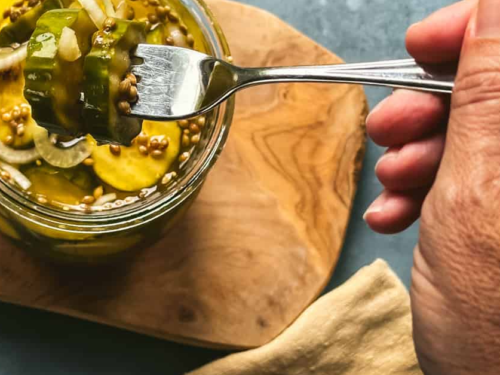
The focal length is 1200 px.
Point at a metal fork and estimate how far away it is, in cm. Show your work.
Position in the image: (220, 79)
Edges: (137, 84), (452, 76)
Apparent span = sqrt((452 - 137)^2 + (84 - 76)^2) = 315 px
Actual span: about 11.0 cm
Distance = focal length * actual span / apparent span = 1200 * 11.0 / 315 = 41.9 cm
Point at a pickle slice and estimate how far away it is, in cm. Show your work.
Position in the image: (57, 72)
Edges: (53, 133), (60, 9)
Apparent span = sqrt((60 - 53)^2 + (133 - 9)^2) = 124 px
Actual span: about 4.1 cm
Distance = focal length * actual span / apparent span = 1200 * 4.1 / 124 = 39.7 cm
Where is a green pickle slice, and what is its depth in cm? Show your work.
Position in the image: (108, 82)
Edges: (105, 141), (116, 19)
Apparent span = sqrt((116 - 105)^2 + (141 - 19)^2) = 122 px
Actual span: about 4.1 cm
Distance = focal length * actual span / apparent span = 1200 * 4.1 / 122 = 40.3 cm
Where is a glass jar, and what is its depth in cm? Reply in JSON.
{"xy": [57, 219], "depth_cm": 43.2}
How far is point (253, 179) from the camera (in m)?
0.500
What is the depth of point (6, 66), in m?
0.447
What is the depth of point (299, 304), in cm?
49.9
